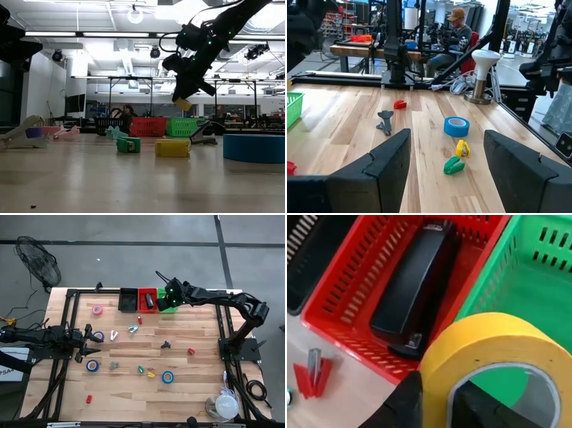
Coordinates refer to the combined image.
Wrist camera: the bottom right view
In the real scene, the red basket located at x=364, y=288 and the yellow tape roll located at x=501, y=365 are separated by 7.2 inches, point to point.
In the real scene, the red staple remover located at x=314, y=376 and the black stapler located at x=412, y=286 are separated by 5.1 inches, point to point.
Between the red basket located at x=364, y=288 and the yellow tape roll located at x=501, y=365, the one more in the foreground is the yellow tape roll.
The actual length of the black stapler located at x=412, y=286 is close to 4.6 inches.
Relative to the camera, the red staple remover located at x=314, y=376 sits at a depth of 9.3 inches.
